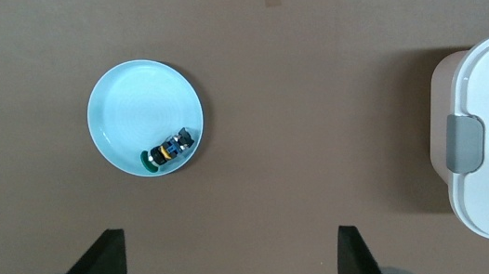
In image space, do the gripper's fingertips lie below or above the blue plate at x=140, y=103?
below
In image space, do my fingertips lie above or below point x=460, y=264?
above
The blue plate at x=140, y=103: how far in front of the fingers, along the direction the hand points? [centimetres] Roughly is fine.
roughly 41 cm
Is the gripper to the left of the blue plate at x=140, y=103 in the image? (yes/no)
no
